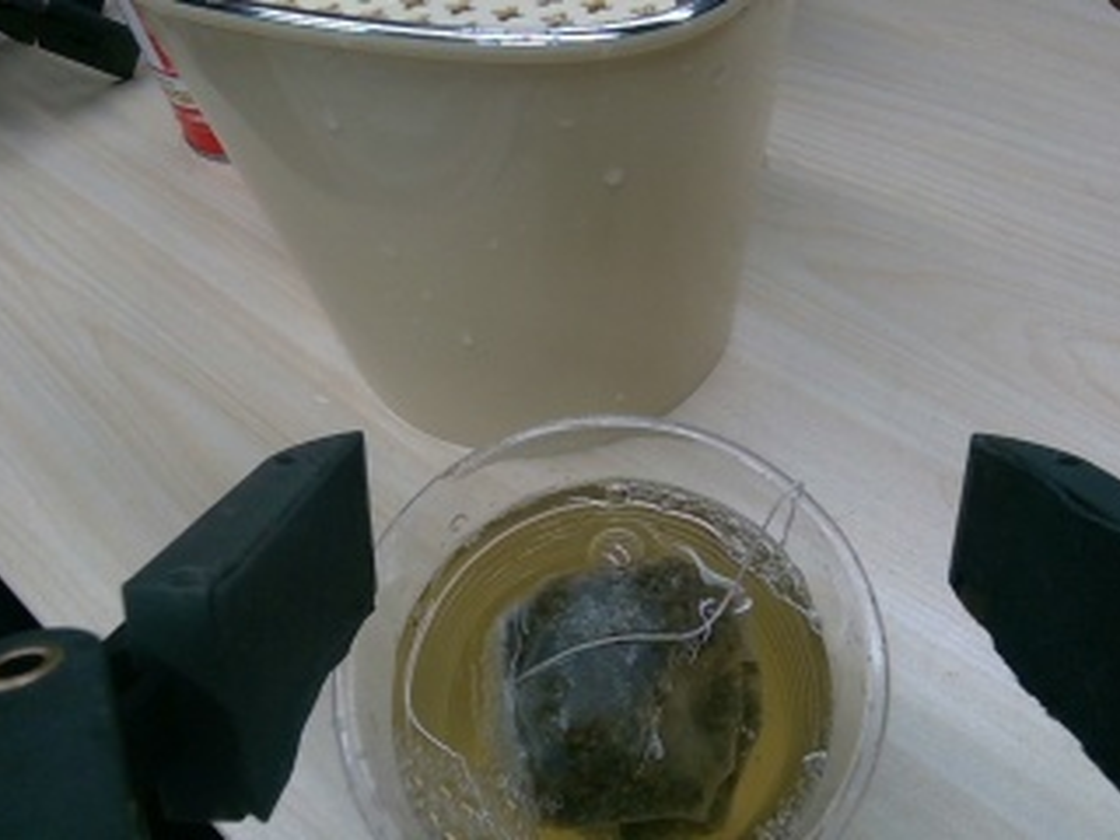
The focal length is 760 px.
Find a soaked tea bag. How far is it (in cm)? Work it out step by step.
Location: (635, 673)
Opposite edges: (514, 720), (759, 679)
Size in pixels = √((759 - 514)² + (720 - 679)²) = 248 px
True size ≈ 3.6 cm
Depth = focal length · true size / size in pixels = 760 · 3.6 / 248 = 11.0 cm
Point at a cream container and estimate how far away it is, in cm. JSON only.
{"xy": [495, 148], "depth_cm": 14.1}
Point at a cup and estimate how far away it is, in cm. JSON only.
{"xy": [596, 498], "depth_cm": 12.5}
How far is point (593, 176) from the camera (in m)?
0.147
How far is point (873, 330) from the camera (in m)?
0.253
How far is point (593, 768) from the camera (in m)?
0.104
